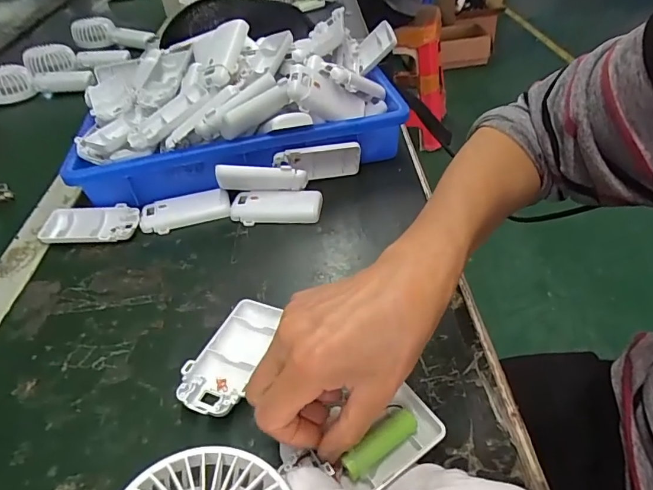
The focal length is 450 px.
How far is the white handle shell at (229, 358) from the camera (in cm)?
34.1
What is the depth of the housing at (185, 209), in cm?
48.2
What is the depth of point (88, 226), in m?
0.47
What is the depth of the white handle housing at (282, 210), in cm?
47.0
